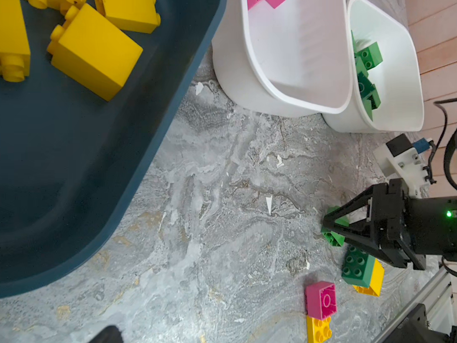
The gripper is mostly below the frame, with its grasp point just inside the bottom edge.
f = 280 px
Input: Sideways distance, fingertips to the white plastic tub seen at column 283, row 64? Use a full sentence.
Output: Seen from the wrist camera, the white plastic tub seen at column 283, row 64 is offset from the fingertips by 1.3 inches right.
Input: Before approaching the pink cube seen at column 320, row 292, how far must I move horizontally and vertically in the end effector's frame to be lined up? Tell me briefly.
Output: You'd move 2.8 inches right and 6.4 inches down.
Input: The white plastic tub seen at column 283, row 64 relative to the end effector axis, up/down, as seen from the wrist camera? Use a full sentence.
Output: In the wrist view, the vertical jog that puts the tool tip in line with the white plastic tub seen at column 283, row 64 is 2.0 inches up.
